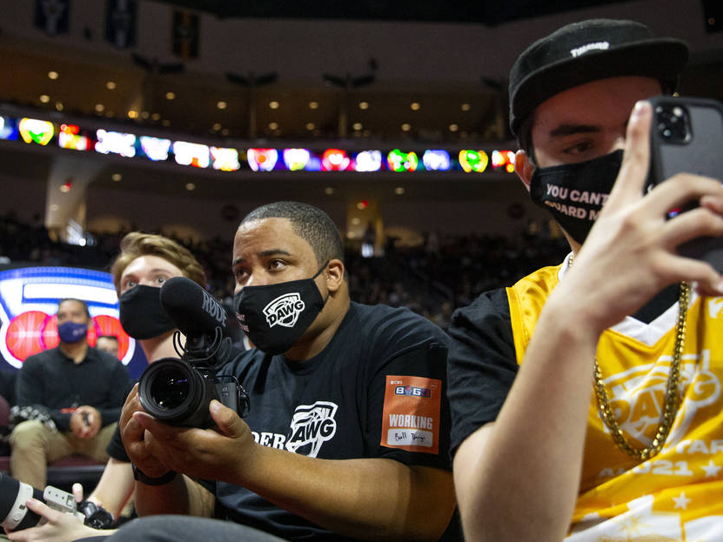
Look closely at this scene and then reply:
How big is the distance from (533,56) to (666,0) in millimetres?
23668

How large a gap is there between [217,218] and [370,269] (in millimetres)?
6956

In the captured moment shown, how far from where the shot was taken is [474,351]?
1102 millimetres

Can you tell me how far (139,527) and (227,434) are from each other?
53 cm

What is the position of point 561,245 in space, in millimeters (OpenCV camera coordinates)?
(5741, -723, 20499)

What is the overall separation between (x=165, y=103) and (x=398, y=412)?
22.6 m

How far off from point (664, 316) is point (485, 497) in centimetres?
39

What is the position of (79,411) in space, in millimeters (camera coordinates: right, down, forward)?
(-1638, 814, 4055)

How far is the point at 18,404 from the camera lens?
428 centimetres

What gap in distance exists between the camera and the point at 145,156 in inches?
778

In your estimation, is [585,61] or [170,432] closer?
[585,61]

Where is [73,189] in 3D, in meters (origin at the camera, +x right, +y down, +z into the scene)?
(-8.72, -2.47, 21.16)

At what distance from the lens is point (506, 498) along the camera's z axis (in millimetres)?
835

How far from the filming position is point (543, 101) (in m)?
1.08

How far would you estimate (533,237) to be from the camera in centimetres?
2103

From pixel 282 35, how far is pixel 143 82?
4628 millimetres

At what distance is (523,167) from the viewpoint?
1162mm

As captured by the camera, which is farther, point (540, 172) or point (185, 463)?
point (185, 463)

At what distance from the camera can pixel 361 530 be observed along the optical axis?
1341mm

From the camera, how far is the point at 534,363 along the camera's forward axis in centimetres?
79

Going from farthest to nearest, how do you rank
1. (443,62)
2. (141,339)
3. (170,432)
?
(443,62) → (141,339) → (170,432)

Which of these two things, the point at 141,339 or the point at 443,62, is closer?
the point at 141,339

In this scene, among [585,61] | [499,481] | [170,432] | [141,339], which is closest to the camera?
[499,481]
